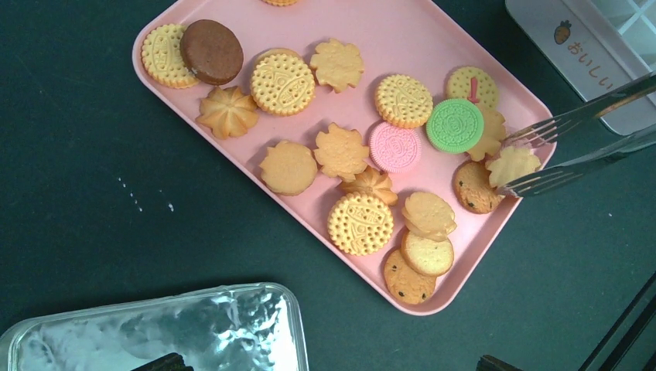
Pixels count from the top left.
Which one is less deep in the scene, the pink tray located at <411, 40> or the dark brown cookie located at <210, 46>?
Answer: dark brown cookie
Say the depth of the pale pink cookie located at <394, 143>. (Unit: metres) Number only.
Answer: 0.268
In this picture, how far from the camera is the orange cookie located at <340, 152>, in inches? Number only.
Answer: 9.9
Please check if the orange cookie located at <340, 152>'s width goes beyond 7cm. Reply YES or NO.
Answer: NO
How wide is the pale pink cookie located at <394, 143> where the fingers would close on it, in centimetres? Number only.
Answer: 4.3
